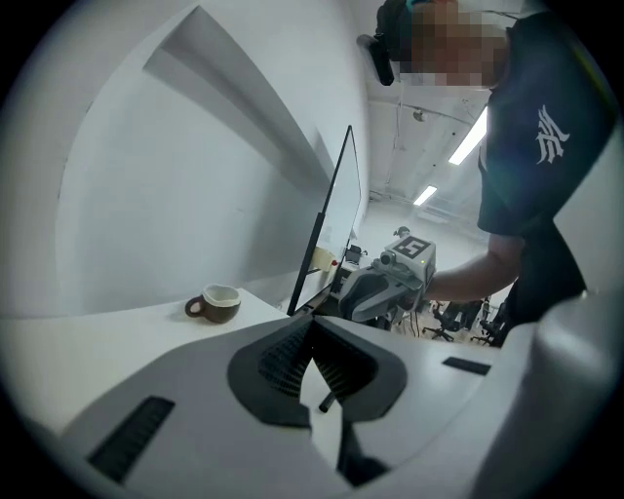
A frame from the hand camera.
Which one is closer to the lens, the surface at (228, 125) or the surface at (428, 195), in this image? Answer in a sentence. The surface at (228, 125) and the surface at (428, 195) differ in depth, and the closer of them is the surface at (228, 125).
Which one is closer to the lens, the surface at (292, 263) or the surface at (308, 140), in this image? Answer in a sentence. The surface at (292, 263) and the surface at (308, 140) differ in depth, and the closer of them is the surface at (308, 140).
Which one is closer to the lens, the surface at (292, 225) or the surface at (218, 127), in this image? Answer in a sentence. The surface at (292, 225) and the surface at (218, 127) differ in depth, and the closer of them is the surface at (218, 127).
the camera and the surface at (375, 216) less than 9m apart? yep
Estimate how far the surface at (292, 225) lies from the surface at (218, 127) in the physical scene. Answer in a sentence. Taking depth into account, the surface at (218, 127) and the surface at (292, 225) are 0.777m apart.
